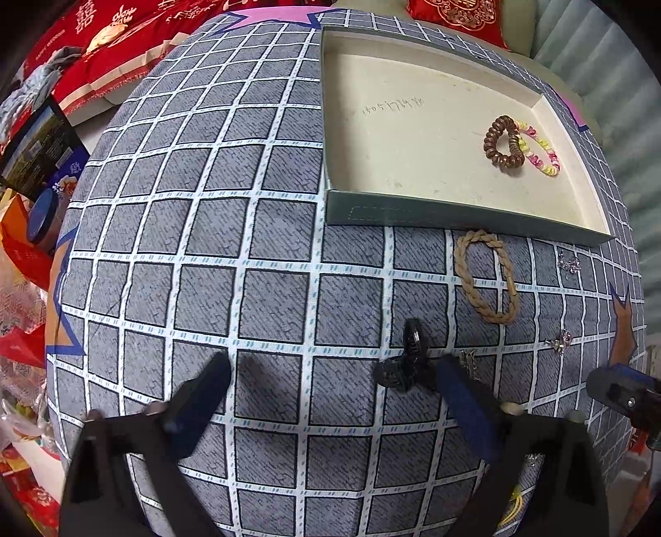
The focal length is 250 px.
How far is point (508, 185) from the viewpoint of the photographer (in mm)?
158

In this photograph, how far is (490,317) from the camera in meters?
0.133

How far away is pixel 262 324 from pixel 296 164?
99 millimetres

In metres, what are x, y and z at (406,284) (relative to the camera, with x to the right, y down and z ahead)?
(0.040, 0.001, 0.136)

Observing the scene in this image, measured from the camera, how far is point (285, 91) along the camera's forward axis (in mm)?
163

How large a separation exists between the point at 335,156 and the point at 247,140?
0.063m

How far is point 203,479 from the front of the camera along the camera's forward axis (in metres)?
0.102

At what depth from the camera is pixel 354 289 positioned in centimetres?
13.3

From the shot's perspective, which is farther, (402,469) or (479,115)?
(479,115)

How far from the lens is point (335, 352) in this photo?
0.126m

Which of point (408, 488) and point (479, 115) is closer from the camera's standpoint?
point (408, 488)

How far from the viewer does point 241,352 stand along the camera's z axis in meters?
0.122

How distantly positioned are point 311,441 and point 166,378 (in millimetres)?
87

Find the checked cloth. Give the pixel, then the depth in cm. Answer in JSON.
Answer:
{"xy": [256, 256], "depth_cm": 13.3}

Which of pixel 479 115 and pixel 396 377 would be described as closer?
pixel 396 377

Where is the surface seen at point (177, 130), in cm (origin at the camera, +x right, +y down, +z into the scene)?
(-12.4, -12.0, 14.7)

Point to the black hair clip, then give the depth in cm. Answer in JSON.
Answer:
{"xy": [407, 364], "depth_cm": 12.0}

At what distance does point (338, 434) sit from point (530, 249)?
0.183 metres

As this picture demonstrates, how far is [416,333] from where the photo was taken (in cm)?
12.3
